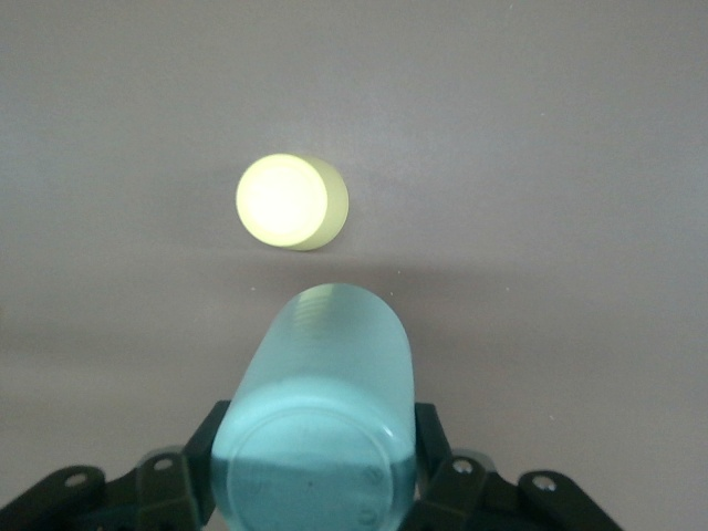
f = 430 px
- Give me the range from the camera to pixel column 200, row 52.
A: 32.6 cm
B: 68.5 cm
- A
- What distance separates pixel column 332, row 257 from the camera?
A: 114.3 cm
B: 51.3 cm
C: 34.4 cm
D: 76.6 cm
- C
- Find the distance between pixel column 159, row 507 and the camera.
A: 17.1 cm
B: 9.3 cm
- B
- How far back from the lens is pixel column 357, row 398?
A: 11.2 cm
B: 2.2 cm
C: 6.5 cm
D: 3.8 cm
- A
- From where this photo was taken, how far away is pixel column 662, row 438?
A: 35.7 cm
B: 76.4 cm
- A
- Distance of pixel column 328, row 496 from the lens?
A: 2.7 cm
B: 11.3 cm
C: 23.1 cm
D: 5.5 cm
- B
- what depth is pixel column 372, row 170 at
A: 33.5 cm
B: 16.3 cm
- A
